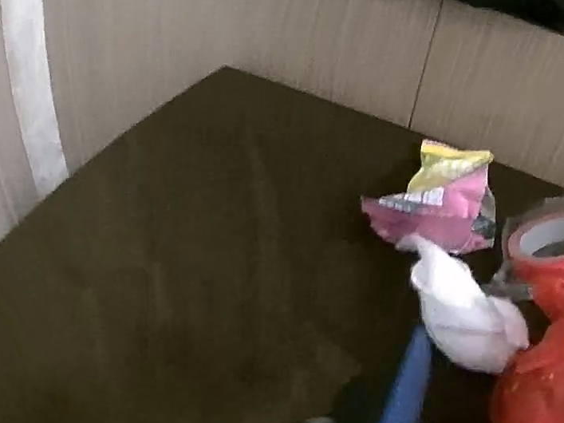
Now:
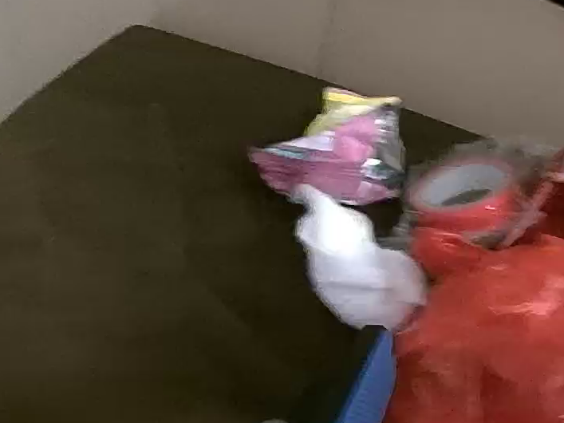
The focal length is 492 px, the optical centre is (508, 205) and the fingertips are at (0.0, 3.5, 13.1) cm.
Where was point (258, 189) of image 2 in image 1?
[369, 237]
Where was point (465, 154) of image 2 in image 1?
[554, 207]
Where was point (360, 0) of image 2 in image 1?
[454, 56]
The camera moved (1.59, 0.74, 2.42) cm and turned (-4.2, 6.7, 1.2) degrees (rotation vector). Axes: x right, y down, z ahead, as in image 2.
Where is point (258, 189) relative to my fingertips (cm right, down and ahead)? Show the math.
Match in image 1: (369, 237)
Lens distortion: too large to triangulate
Depth by eye ≈ 21.3 cm
Right of the camera ≈ -11.9 cm
Down from the camera ≈ -0.8 cm
From the fingertips = (right, down, depth) - fingertips = (-11.9, -0.8, 21.3) - (0.0, 3.5, 13.1) = (-11.9, -4.3, 8.2) cm
Is that point where the fingertips would close? no
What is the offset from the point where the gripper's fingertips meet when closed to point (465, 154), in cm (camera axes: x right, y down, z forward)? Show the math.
Match in image 1: (554, 207)
Lens distortion: small
Without the rotation = (554, 207) rotated by (4.2, -6.7, -1.2) degrees = (496, 171)
Disparity in x = 496 - 465 = 31 px
Pixels from centre = 496 - 508 = -12 px
Depth = (focal length × move right - pixels from centre × move ahead) / disparity = (492 × 1.59 - (-12) × 2.42) / 31 = (782.28 - (-29.04)) / 31 = 811.32 / 31 = 26.2 cm
Right of the camera = (x - centre x) × depth / focal length = (465 - 508) × 26.2 / 492 = -2.3 cm
Down from the camera = (y - centre y) × depth / focal length = (154 - 205) × 26.2 / 492 = -2.7 cm
From the fingertips = (right, down, depth) - fingertips = (-2.3, -2.7, 26.2) - (0.0, 3.5, 13.1) = (-2.3, -6.2, 13.1) cm
Is that point where the fingertips would close? no
